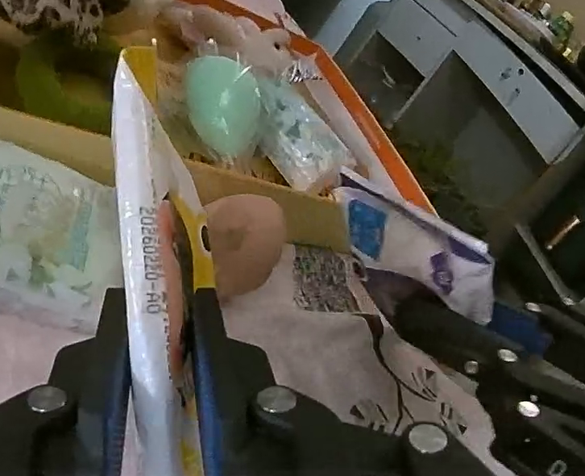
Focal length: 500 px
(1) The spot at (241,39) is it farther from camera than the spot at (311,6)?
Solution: no
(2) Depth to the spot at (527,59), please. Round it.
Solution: 4 ft
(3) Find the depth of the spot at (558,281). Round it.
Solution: 4 ft
